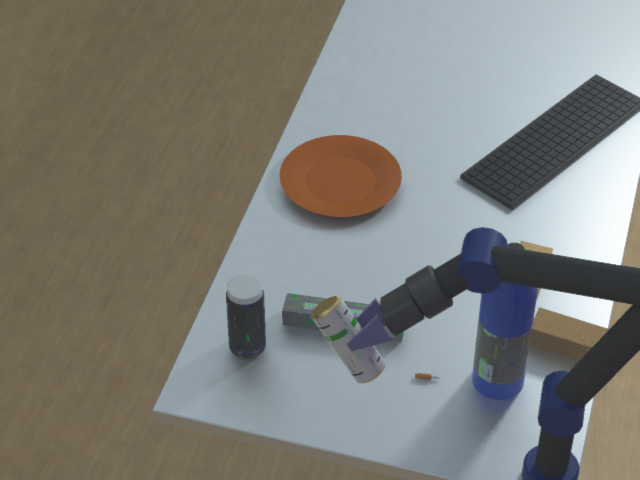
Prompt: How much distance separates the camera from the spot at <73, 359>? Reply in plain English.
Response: Around 3.79 metres.

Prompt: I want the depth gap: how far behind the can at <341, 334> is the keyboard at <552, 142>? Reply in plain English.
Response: The keyboard at <552, 142> sits 0.71 metres further back.

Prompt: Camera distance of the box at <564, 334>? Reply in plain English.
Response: I'd say 2.56 metres.

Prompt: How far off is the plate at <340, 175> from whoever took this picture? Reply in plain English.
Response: Around 2.91 metres.

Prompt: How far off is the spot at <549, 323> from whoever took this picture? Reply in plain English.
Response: About 2.58 metres.

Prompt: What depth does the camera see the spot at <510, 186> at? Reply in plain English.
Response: I'd estimate 2.87 metres.

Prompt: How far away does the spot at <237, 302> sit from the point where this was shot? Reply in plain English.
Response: Depth: 2.48 metres.

